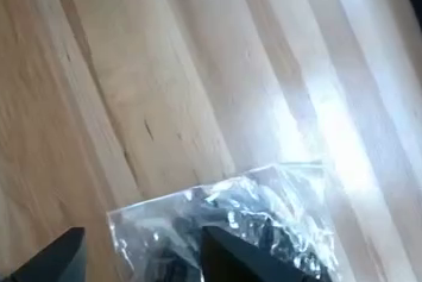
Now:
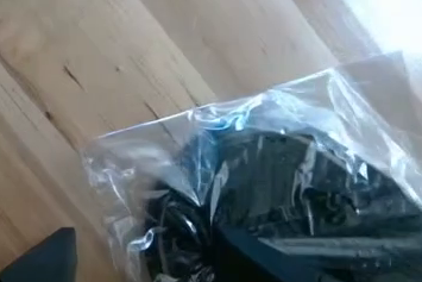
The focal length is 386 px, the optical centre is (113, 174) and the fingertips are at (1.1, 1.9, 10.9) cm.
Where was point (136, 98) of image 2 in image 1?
[187, 162]
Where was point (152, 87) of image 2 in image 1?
[200, 158]
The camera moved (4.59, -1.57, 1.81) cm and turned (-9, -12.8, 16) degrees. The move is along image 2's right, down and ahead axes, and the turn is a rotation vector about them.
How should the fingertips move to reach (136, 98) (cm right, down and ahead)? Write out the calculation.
In image 1: (187, 162)
Lens distortion: small
With the camera's turn undone = (187, 162) rotated by (9, 12.8, -16) degrees = (268, 63)
Disparity in x = 268 − 136 = 132 px
Pixels from centre = 268 − 113 = 155 px
Depth = (focal length × move right − pixels from centre × move ahead) ÷ disparity = (386 × 4.59 − 155 × 1.81) ÷ 132 = (1771.74 − 280.55) ÷ 132 = 1491.19 ÷ 132 = 11.3 cm
Right of the camera = (x − centre x) × depth ÷ focal length = (136 − 113) × 11.3 ÷ 386 = 0.7 cm
Down from the camera = (y − centre y) × depth ÷ focal length = (98 − 174) × 11.3 ÷ 386 = -2.2 cm
From the fingertips = (right, down, depth) − fingertips = (0.7, -2.2, 11.3) − (1.1, 1.9, 10.9) = (-0.4, -4.1, 0.4) cm
Between the fingers? no
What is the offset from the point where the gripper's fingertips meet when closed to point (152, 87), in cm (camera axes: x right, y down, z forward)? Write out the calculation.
In image 1: (200, 158)
Lens distortion: small
With the camera's turn undone = (200, 158) rotated by (9, 12.8, -16) degrees = (282, 54)
Disparity in x = 282 − 152 = 130 px
Pixels from centre = 282 − 113 = 169 px
Depth = (focal length × move right − pixels from centre × move ahead) ÷ disparity = (386 × 4.59 − 169 × 1.81) ÷ 130 = (1771.74 − 305.89) ÷ 130 = 1465.85 ÷ 130 = 11.3 cm
Right of the camera = (x − centre x) × depth ÷ focal length = (152 − 113) × 11.3 ÷ 386 = 1.1 cm
Down from the camera = (y − centre y) × depth ÷ focal length = (87 − 174) × 11.3 ÷ 386 = -2.5 cm
From the fingertips = (right, down, depth) − fingertips = (1.1, -2.5, 11.3) − (1.1, 1.9, 10.9) = (0.0, -4.4, 0.4) cm
Between the fingers? no
